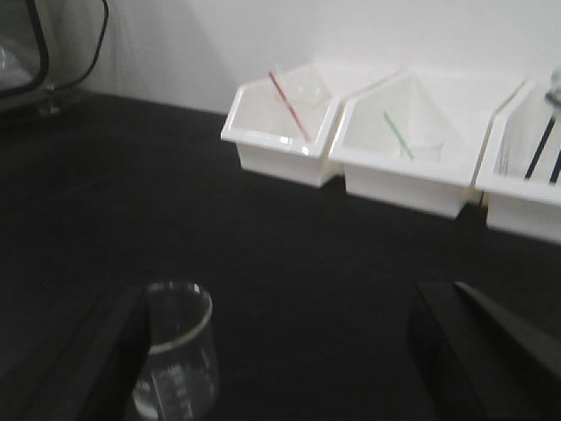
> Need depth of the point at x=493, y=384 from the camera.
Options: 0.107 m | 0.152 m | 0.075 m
0.075 m
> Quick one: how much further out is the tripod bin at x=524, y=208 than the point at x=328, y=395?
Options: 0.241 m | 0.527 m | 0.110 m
0.110 m
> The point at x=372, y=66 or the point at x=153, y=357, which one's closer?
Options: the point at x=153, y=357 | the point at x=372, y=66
the point at x=153, y=357
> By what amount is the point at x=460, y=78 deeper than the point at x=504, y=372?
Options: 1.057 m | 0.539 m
0.539 m
